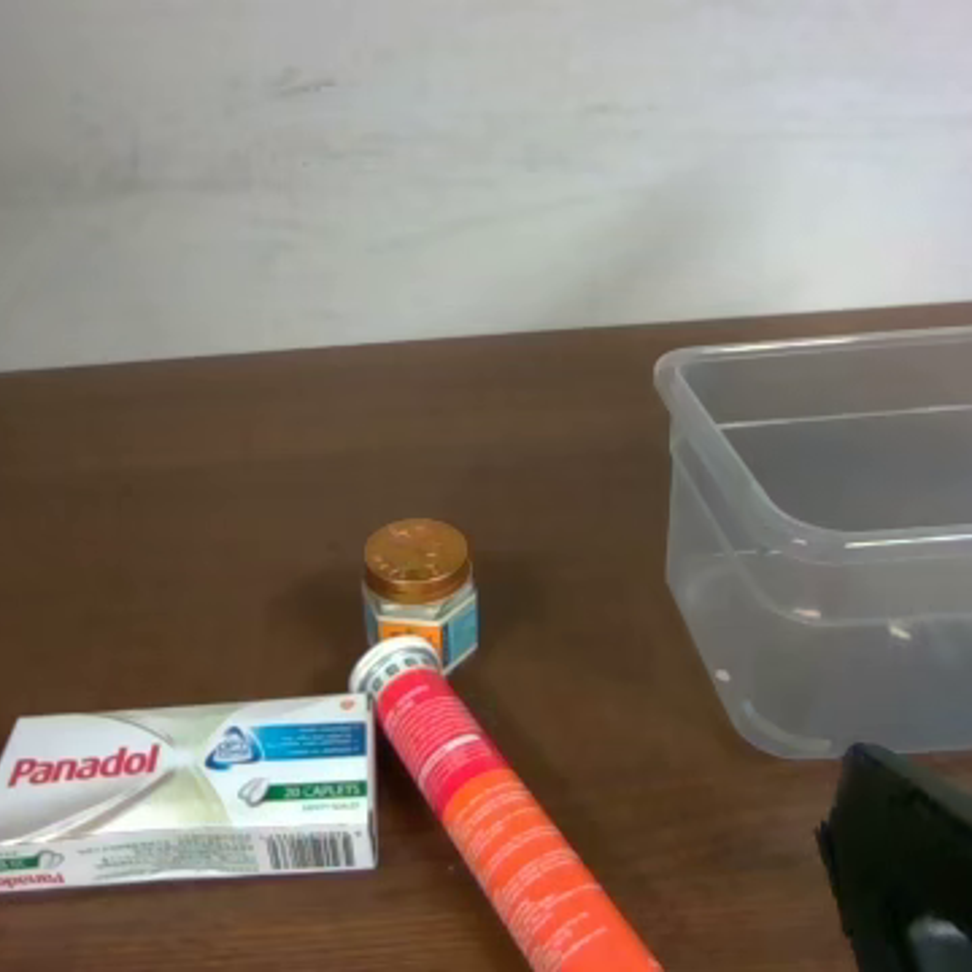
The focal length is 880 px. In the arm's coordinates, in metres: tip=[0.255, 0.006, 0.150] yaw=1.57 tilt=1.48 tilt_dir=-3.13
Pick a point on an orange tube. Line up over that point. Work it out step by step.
Orange tube: pixel (527, 895)
Where the gripper would land: below the picture
Offset right in the picture ≈ 0.025 m
Offset up in the picture ≈ 0.078 m
Picture right, in the arm's axes = (cos(yaw), sin(yaw)) = (cos(1.57), sin(1.57)) = (0.001, 1.000)
Picture up, in the arm's axes = (-sin(yaw), cos(yaw)) = (-1.000, 0.001)
Move = offset right · picture right + offset up · picture up = 0.025 · (0.001, 1.000) + 0.078 · (-1.000, 0.001) = (-0.078, 0.025) m
Goal = tip + move = (0.255, 0.006) + (-0.078, 0.025) = (0.177, 0.031) m
Length of the move = √((-0.078)² + 0.025²) = 0.082 m
Lined up to begin with (within 0.02 m)? 0.082 ≥ 0.02, so no
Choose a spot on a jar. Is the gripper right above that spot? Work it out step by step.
Jar: pixel (419, 592)
Where the gripper would land: below the picture
Offset right in the picture ≈ -0.003 m
Offset up in the picture ≈ 0.186 m
Picture right, in the arm's axes = (cos(yaw), sin(yaw)) = (cos(1.57), sin(1.57)) = (0.001, 1.000)
Picture up, in the arm's axes = (-sin(yaw), cos(yaw)) = (-1.000, 0.001)
Move = offset right · picture right + offset up · picture up = -0.003 · (0.001, 1.000) + 0.186 · (-1.000, 0.001) = (-0.186, -0.003) m
Goal = tip + move = (0.255, 0.006) + (-0.186, -0.003) = (0.069, 0.003) m
Length of the move = √((-0.186)² + (-0.003)²) = 0.186 m
Lined up (within 0.02 m)? 0.186 ≥ 0.02, so no
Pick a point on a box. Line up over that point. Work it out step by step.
Box: pixel (203, 792)
Where the gripper would land: below the picture
Offset right in the picture ≈ -0.069 m
Offset up in the picture ≈ 0.114 m
Picture right, in the arm's axes = (cos(yaw), sin(yaw)) = (cos(1.57), sin(1.57)) = (0.001, 1.000)
Picture up, in the arm's axes = (-sin(yaw), cos(yaw)) = (-1.000, 0.001)
Move = offset right · picture right + offset up · picture up = -0.069 · (0.001, 1.000) + 0.114 · (-1.000, 0.001) = (-0.114, -0.069) m
Goal = tip + move = (0.255, 0.006) + (-0.114, -0.069) = (0.141, -0.063) m
Length of the move = √((-0.114)² + (-0.069)²) = 0.133 m
Lined up to begin with (within 0.02 m)? 0.133 ≥ 0.02, so no
